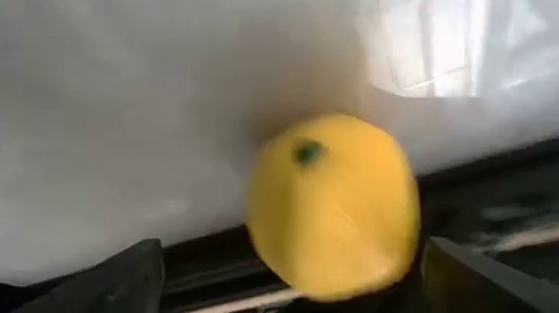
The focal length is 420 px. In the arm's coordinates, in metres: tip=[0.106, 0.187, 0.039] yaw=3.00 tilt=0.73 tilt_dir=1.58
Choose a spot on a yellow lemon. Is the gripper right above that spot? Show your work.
Yellow lemon: at (334, 204)
Going straight down, the gripper lands at: (265, 100)
Gap right in the image ≈ 0.012 m
Gap up in the image ≈ 0.005 m (measured in the arm's xy plane; from this camera angle, the point appears below the landing spot)
Image right, in the arm's axes = (cos(yaw), sin(yaw)) = (cos(3.00), sin(3.00)) = (-0.990, 0.141)
Image up, in the arm's axes = (-sin(yaw), cos(yaw)) = (-0.141, -0.990)
Move = gap right × image right + gap up × image up = 0.012 × (-0.990, 0.141) + 0.005 × (-0.141, -0.990) = (-0.013, -0.003) m
Target = tip + move = (0.106, 0.187) + (-0.013, -0.003) = (0.093, 0.184) m
Length of the move = √((-0.013)² + (-0.003)²) = 0.013 m
Lined up (within 0.02 m)? 0.013 < 0.02, so yes
